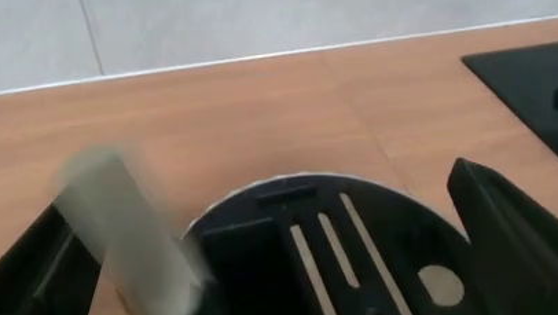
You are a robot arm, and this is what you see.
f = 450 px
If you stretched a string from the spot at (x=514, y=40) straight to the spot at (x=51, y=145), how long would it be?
65.2 cm

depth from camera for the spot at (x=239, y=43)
61.9 cm

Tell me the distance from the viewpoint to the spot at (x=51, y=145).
49.6 cm

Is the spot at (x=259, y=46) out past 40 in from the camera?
no

